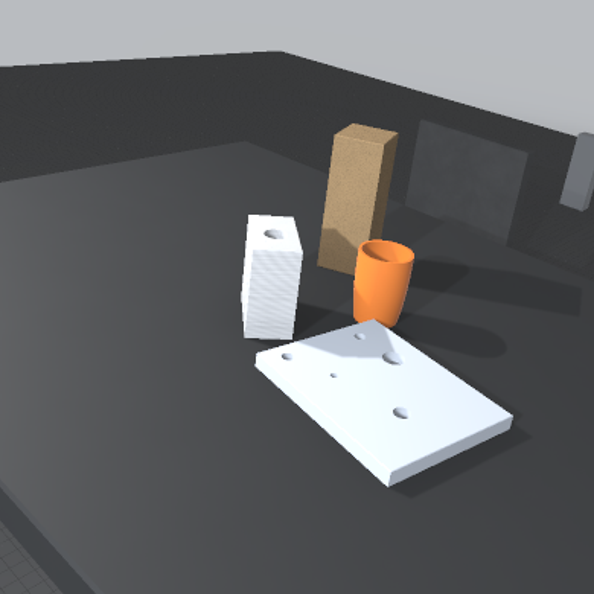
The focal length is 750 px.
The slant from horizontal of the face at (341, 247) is 90 degrees.
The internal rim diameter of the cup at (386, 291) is 4.0 cm.
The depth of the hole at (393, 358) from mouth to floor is 0.8 cm.
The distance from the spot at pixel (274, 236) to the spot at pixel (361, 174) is 11.9 cm.
